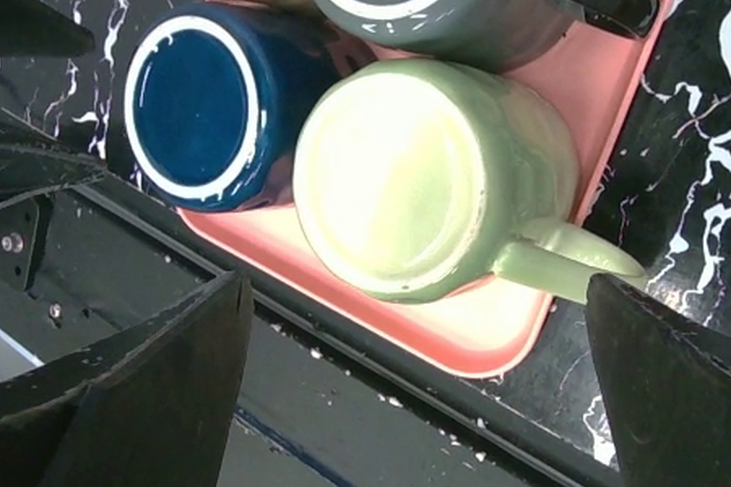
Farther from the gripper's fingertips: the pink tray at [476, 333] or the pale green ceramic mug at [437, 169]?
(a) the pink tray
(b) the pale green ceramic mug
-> (a) the pink tray
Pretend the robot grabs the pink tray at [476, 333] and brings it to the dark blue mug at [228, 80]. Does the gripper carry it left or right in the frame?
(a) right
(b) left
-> (b) left
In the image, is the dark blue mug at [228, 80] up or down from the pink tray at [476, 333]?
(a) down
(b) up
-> (b) up
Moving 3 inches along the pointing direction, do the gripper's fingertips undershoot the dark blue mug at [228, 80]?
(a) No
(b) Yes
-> (b) Yes
